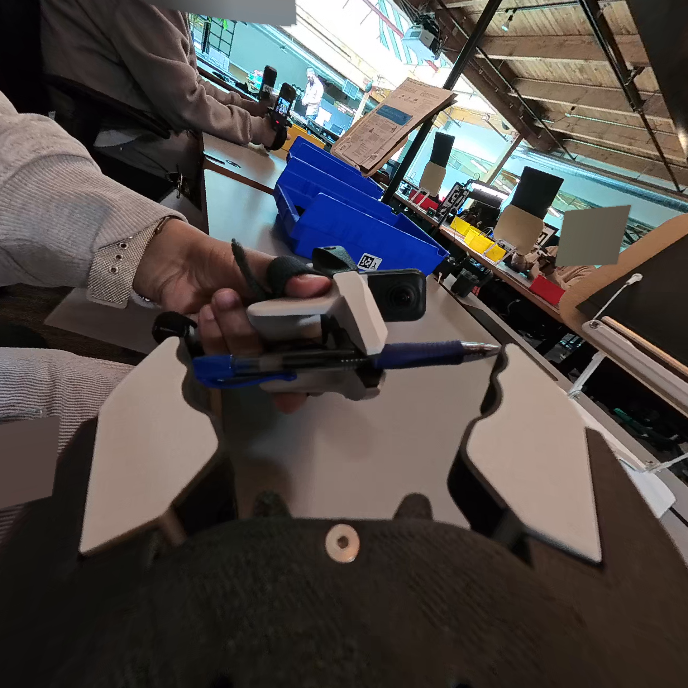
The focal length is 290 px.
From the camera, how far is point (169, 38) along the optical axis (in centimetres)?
68.4

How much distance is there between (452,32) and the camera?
16.202 feet

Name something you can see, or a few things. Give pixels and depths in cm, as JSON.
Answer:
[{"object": "pen", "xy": [420, 353], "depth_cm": 12.1}, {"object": "pale table", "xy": [335, 447], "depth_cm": 22.1}, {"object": "cardboard sheet", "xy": [391, 123], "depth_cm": 117.6}]

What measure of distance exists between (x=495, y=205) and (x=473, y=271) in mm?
507

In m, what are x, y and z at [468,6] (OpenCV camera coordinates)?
(1.968, -5.318, 4.550)

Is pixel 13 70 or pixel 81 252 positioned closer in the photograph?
pixel 81 252

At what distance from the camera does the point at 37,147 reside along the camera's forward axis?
17.0 centimetres

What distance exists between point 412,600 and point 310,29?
22.016 feet

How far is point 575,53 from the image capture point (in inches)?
161.49

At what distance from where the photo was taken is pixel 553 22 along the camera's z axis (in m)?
4.095

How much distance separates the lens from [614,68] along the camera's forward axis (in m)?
3.521

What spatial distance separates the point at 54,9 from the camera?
66.0 centimetres

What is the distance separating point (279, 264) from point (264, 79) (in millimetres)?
1264

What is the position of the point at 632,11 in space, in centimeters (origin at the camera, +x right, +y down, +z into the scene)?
(193.3, -222.9, 193.6)

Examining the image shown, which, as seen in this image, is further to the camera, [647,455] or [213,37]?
[213,37]

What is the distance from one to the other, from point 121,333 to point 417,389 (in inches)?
35.52

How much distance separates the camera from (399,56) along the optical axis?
4977 mm
